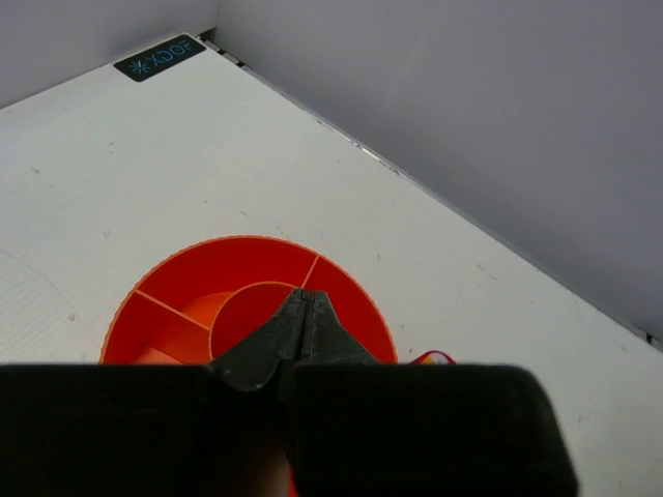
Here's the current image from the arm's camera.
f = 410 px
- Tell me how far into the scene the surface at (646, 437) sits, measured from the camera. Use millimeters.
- 385 mm
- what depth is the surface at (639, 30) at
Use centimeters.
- 33.7 cm
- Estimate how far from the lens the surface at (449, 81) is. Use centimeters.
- 43.1 cm
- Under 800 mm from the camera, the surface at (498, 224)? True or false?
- true
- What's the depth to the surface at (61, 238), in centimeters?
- 29.5 cm
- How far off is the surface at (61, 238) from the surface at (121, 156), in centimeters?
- 9.3 cm
